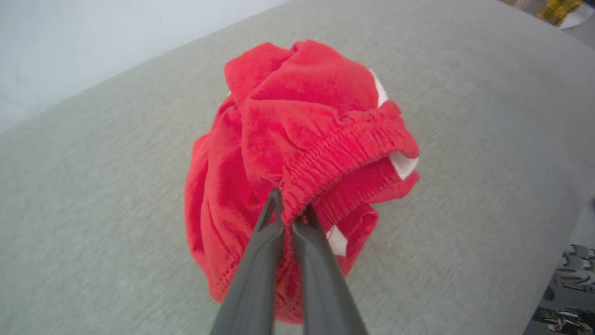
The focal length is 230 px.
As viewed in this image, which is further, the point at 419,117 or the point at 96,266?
the point at 419,117

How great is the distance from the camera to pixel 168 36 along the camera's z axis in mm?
417

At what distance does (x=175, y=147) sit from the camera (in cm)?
21.3

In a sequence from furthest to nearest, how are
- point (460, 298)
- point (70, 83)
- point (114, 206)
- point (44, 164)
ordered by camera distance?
point (70, 83) → point (44, 164) → point (114, 206) → point (460, 298)

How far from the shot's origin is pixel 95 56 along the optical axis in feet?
1.211

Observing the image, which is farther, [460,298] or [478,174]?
[478,174]

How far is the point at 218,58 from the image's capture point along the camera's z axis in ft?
0.973

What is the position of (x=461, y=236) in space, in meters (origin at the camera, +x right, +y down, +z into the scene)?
(0.129, 0.059, 0.178)

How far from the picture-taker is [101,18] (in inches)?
13.34

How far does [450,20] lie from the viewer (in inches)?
13.63

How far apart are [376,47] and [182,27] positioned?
13.91 inches

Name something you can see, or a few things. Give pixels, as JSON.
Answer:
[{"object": "garment", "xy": [297, 117]}]

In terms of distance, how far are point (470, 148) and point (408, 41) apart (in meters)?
0.176

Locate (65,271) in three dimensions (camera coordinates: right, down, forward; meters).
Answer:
(-0.168, 0.080, 0.158)

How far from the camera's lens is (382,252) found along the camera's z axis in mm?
172

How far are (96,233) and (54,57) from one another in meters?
0.352

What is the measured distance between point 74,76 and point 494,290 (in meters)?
0.606

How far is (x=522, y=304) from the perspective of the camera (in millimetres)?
155
